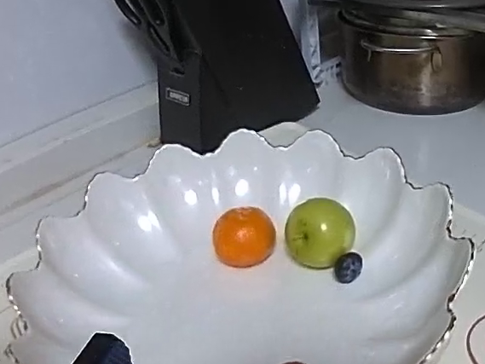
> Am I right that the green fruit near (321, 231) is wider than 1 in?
yes
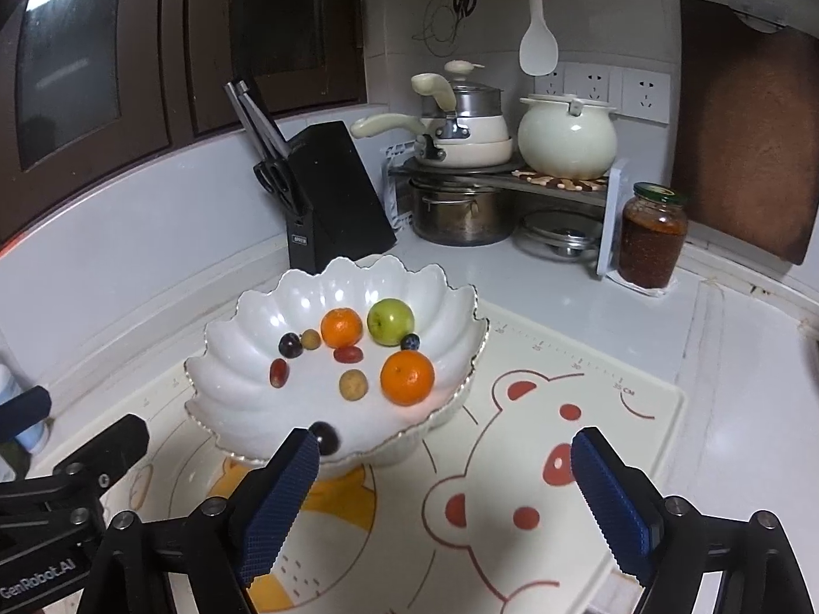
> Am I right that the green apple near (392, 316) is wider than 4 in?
no
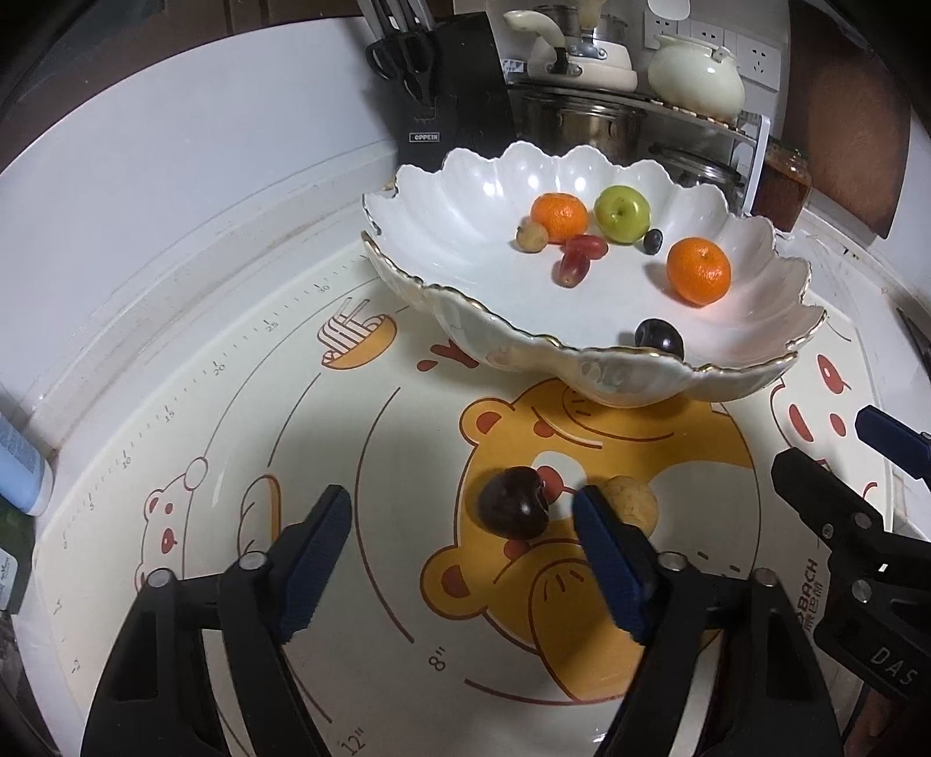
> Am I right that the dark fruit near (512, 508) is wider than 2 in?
no
